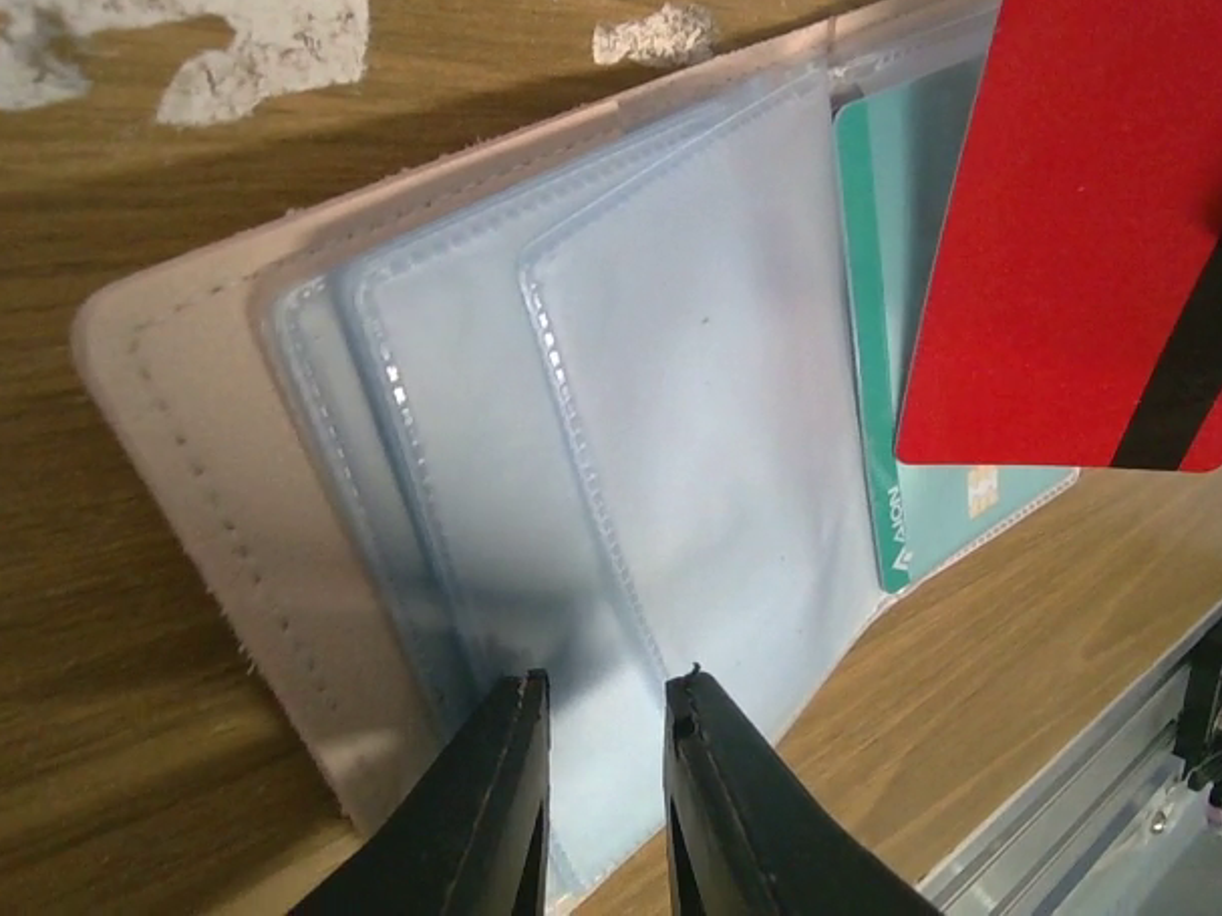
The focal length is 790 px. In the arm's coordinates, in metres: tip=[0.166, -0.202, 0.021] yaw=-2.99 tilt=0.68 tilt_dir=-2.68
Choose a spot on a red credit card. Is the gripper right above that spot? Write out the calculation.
Red credit card: at (1082, 341)
Where the gripper would land: (566, 695)
Offset right in the picture ≈ 0.078 m
Offset up in the picture ≈ 0.041 m
Picture right, in the arm's axes = (cos(yaw), sin(yaw)) = (cos(-2.99), sin(-2.99)) = (-0.989, -0.151)
Picture up, in the arm's axes = (-sin(yaw), cos(yaw)) = (0.151, -0.989)
Move = offset right × picture right + offset up × picture up = 0.078 × (-0.989, -0.151) + 0.041 × (0.151, -0.989) = (-0.071, -0.052) m
New position = tip + move = (0.166, -0.202) + (-0.071, -0.052) = (0.095, -0.254) m
Distance to move = √((-0.071)² + (-0.052)²) = 0.088 m
Lined up (within 0.02 m)? 0.088 ≥ 0.02, so no
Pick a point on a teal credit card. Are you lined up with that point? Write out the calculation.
Teal credit card: at (898, 135)
Where the gripper would land: (566, 695)
Offset right in the picture ≈ 0.053 m
Offset up in the picture ≈ 0.071 m
Picture right, in the arm's axes = (cos(yaw), sin(yaw)) = (cos(-2.99), sin(-2.99)) = (-0.989, -0.151)
Picture up, in the arm's axes = (-sin(yaw), cos(yaw)) = (0.151, -0.989)
Move = offset right × picture right + offset up × picture up = 0.053 × (-0.989, -0.151) + 0.071 × (0.151, -0.989) = (-0.042, -0.078) m
New position = tip + move = (0.166, -0.202) + (-0.042, -0.078) = (0.124, -0.280) m
Distance to move = √((-0.042)² + (-0.078)²) = 0.089 m
Lined up (within 0.02 m)? 0.089 ≥ 0.02, so no
